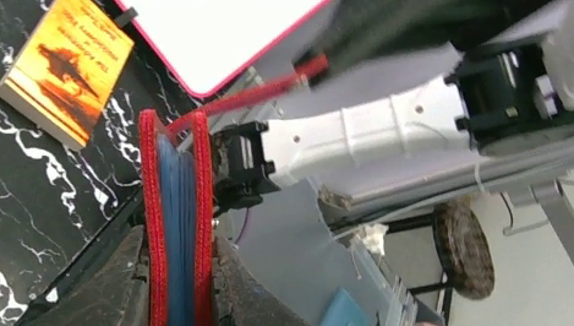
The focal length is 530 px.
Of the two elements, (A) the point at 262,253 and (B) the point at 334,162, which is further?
(A) the point at 262,253

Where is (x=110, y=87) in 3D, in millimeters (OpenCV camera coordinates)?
(-205, -88, 591)

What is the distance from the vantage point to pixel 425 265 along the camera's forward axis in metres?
1.911

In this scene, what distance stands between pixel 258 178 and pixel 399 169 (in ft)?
1.286

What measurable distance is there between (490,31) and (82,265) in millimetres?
436

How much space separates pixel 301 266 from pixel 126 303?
759mm

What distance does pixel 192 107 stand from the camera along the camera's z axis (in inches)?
28.90

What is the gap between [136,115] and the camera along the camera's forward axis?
64.5 centimetres

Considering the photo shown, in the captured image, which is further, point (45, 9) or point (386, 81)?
point (386, 81)

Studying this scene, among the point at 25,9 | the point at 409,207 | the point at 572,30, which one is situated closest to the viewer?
the point at 572,30

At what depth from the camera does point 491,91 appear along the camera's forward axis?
517 millimetres

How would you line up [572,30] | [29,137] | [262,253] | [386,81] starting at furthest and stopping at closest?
1. [386,81]
2. [262,253]
3. [29,137]
4. [572,30]

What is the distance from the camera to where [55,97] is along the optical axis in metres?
0.521

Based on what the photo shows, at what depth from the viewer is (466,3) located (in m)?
0.189

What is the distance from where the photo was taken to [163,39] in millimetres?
665

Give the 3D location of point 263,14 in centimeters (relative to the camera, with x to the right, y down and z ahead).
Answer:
(-3.2, -19.2, 69.1)

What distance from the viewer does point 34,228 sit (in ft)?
1.572

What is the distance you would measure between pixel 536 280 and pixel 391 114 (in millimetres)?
2878

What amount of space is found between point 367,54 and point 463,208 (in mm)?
1768

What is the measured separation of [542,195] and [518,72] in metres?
0.355

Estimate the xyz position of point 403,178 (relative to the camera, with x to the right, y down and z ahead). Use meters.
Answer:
(0.180, 0.025, 0.895)

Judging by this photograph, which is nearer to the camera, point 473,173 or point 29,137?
point 29,137

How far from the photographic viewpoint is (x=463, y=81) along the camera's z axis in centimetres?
53.1
